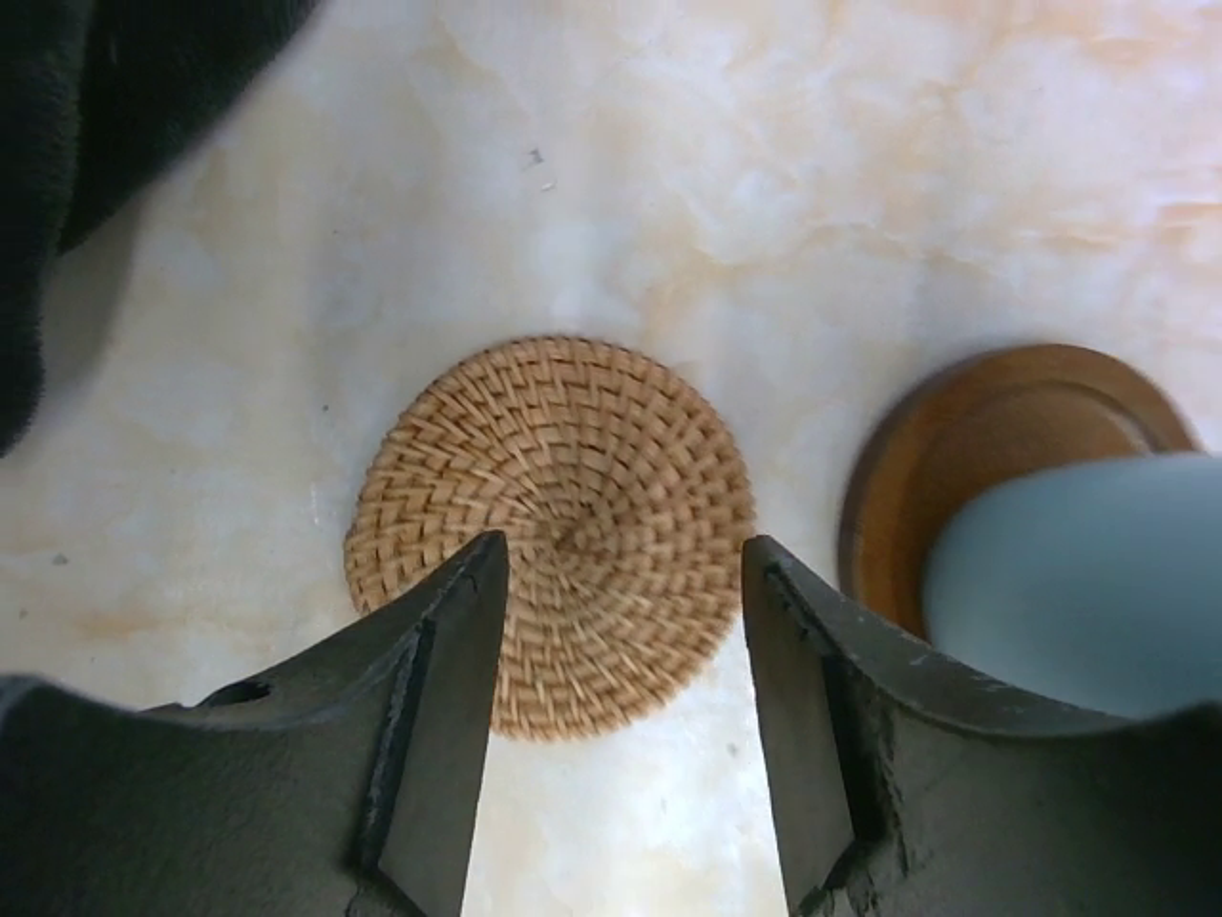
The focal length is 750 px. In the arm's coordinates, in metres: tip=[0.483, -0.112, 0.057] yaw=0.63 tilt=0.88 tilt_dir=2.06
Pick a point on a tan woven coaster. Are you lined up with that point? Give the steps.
Tan woven coaster: pixel (569, 444)
Where the gripper would land, going straight down: (604, 538)
Error right in the picture ≈ -0.009 m
Error up in the picture ≈ 0.022 m
Picture right, in the arm's axes = (cos(yaw), sin(yaw)) = (cos(0.63), sin(0.63)) = (0.808, 0.589)
Picture up, in the arm's axes = (-sin(yaw), cos(yaw)) = (-0.589, 0.808)
Move = error right · picture right + error up · picture up = -0.009 · (0.808, 0.589) + 0.022 · (-0.589, 0.808) = (-0.020, 0.012) m
Target = tip + move = (0.483, -0.112) + (-0.020, 0.012) = (0.463, -0.100) m
Distance to move = √((-0.020)² + 0.012²) = 0.023 m
Lined up (within 0.02 m)? 0.023 ≥ 0.02, so no
